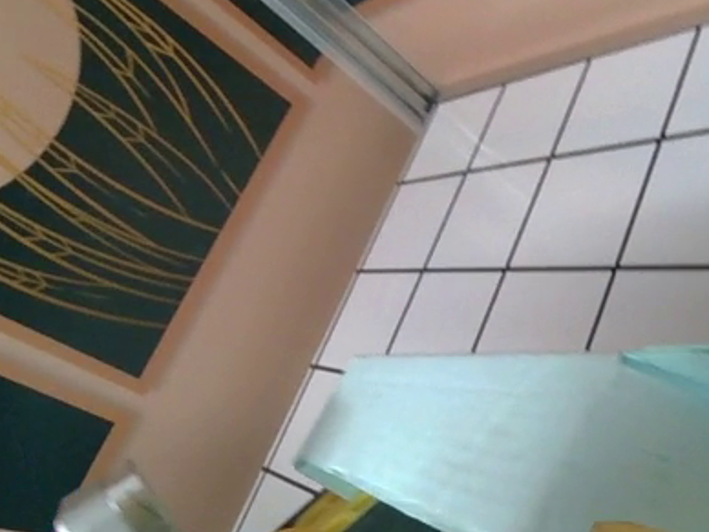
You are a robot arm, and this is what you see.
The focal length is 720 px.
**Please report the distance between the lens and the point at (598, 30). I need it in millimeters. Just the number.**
595

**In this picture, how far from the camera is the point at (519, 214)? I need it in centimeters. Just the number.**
54.8

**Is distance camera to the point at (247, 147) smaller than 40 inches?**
yep

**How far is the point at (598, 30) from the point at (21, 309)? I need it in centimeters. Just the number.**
53.1

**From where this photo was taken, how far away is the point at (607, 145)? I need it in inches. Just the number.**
20.1

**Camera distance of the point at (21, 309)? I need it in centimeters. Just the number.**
62.2

